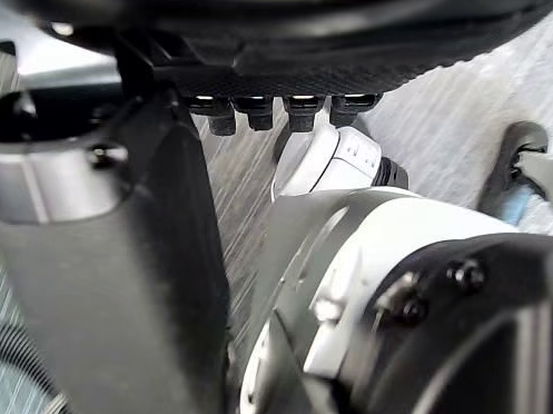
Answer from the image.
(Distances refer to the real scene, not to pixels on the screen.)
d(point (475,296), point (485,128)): 23in
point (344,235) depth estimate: 4in
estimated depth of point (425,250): 4in
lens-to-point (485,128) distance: 21in
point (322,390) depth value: 3in
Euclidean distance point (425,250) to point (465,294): 1in
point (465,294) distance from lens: 3in
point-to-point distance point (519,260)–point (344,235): 2in
